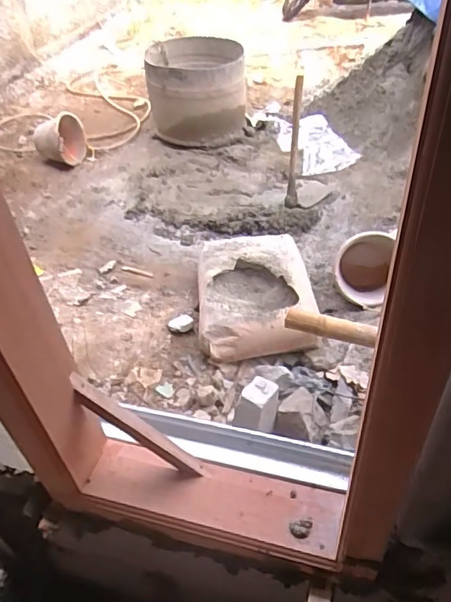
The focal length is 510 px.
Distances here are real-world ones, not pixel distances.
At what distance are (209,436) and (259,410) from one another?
0.495m

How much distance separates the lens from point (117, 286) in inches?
84.60

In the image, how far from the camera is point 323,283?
210.0 cm

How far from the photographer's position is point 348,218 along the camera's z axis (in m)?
2.468

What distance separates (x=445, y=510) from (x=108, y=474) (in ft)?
1.647

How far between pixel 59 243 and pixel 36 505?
5.868 feet

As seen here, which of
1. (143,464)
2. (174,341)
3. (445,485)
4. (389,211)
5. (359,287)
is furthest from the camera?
(389,211)

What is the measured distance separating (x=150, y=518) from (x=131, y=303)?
132.4cm

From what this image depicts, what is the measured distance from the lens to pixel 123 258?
2.307 meters

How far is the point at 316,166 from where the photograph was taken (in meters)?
2.840

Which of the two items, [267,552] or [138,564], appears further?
[138,564]

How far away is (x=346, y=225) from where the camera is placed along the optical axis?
243.6cm

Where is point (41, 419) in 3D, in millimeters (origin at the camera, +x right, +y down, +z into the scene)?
(-230, 150, 667)

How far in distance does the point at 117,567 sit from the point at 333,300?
4.204 ft

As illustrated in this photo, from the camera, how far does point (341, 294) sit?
6.576 feet

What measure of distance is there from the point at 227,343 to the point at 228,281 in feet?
1.172

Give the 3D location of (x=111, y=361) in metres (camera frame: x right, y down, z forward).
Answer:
(-0.381, 0.208, 1.767)

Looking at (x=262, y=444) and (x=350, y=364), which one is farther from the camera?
(x=350, y=364)

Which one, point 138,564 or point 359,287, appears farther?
point 359,287

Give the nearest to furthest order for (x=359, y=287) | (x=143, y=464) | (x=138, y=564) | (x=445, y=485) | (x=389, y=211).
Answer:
(x=445, y=485), (x=143, y=464), (x=138, y=564), (x=359, y=287), (x=389, y=211)

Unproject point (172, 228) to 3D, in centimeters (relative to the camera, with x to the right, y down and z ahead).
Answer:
(-24.9, -35.1, 254.5)

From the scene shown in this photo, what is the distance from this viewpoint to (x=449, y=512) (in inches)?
21.65

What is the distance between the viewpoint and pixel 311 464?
0.842m
